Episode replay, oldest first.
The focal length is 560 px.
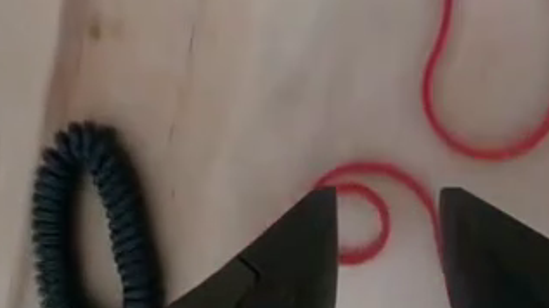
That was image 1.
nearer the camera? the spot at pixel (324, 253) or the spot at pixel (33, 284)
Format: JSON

{"answer": "spot at pixel (324, 253)"}

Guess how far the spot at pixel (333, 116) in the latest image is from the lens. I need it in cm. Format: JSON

{"answer_cm": 13.1}

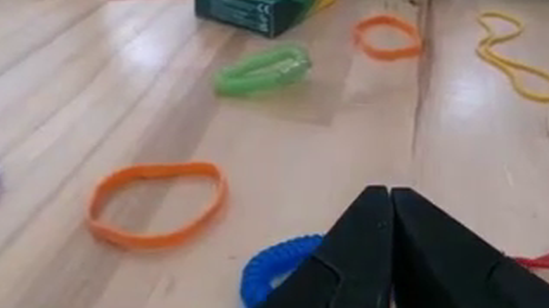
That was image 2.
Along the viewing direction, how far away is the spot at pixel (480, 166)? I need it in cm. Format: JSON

{"answer_cm": 28.5}

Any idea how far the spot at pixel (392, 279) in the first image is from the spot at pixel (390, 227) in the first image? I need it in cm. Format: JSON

{"answer_cm": 1.3}

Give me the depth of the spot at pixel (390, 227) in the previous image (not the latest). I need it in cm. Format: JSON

{"answer_cm": 13.4}

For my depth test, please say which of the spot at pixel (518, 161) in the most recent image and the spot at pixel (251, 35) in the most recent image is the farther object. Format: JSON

{"answer": "spot at pixel (251, 35) in the most recent image"}

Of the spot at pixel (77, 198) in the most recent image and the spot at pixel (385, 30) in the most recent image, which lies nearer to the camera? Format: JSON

{"answer": "spot at pixel (77, 198) in the most recent image"}

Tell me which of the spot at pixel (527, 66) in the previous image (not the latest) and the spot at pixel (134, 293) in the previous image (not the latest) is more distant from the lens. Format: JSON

{"answer": "spot at pixel (134, 293) in the previous image (not the latest)"}

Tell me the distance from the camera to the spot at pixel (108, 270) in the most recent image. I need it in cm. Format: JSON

{"answer_cm": 23.6}

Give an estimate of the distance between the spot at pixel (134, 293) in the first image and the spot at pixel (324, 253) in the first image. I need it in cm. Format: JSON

{"answer_cm": 7.7}

